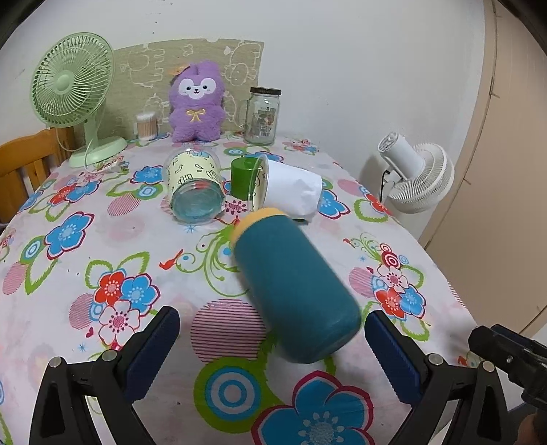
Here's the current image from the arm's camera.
Estimate how far from the lens the small green cup at pixel (243, 177) is. In cm, please. Round it. Don't use digits. Answer: twenty-nine centimetres
How far does the camera sit from the spot at (286, 417)? In cm, please. Round it. Don't use digits. Answer: ten centimetres
Which is further off, the flowery tablecloth at pixel (87, 252) or the purple plush toy at pixel (195, 103)? Answer: the purple plush toy
How far is the big teal cup at pixel (294, 285) from me, looking through this camera? In cm, please. Round it. Don't use digits. Answer: thirteen centimetres
What's the depth to the spot at (190, 130)? In cm, please. Round it. Don't use digits. Answer: forty-eight centimetres
how far away is the yellow picture wrap at pixel (194, 168) from the camera in this shot
In cm, please. Round it. Don't use digits. Answer: twenty-two centimetres
Depth to the spot at (249, 375), please. In cm, please. Round it. Don't use digits. Answer: thirteen centimetres
how far the purple plush toy at pixel (195, 103) from the spot at (111, 325)
In cm, please. Round it. Don't use digits. Answer: forty-nine centimetres
